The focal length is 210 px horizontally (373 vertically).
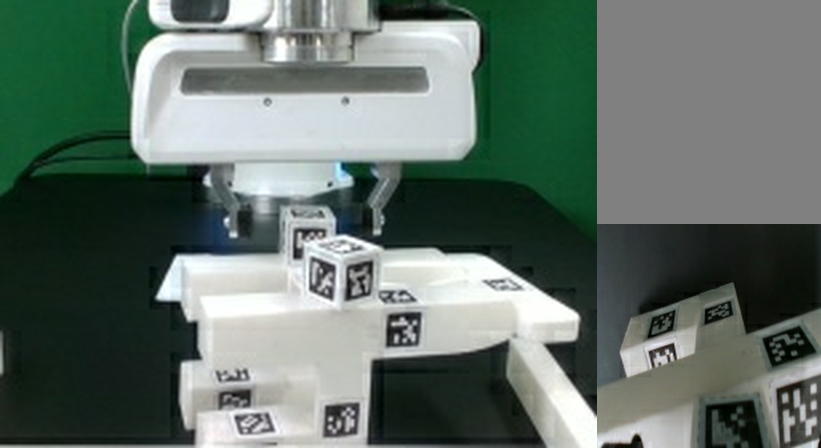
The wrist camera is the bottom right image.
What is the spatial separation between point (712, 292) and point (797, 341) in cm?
8.9

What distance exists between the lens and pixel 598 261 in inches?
7.15

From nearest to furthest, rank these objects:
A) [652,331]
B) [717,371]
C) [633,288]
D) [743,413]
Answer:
[743,413], [717,371], [652,331], [633,288]

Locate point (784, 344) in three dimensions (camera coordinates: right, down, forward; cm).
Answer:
(3.7, 0.2, 10.3)

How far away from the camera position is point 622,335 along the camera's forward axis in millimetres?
195

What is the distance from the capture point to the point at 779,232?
0.172m

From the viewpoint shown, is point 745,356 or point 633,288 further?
point 633,288

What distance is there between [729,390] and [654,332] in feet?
0.282

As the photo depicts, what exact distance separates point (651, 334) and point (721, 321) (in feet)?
0.185

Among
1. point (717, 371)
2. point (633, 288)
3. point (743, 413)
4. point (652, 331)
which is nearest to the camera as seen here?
point (743, 413)

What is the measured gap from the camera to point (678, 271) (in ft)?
0.594

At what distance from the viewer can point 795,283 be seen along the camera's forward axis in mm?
180

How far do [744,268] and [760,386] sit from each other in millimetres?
97

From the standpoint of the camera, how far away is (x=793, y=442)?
0.323ft

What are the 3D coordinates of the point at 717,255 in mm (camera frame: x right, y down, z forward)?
(7, -38, 177)

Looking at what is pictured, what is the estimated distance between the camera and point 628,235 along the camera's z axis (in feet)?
0.578

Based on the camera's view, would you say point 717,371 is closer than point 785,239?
Yes

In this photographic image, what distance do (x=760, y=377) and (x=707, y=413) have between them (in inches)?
1.02

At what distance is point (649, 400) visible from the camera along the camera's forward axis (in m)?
0.103

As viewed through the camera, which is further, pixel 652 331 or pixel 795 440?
pixel 652 331

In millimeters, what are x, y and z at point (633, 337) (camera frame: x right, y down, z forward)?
(-58, 1, 165)

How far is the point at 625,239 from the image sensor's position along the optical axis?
0.177 m

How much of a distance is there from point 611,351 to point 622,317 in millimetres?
23
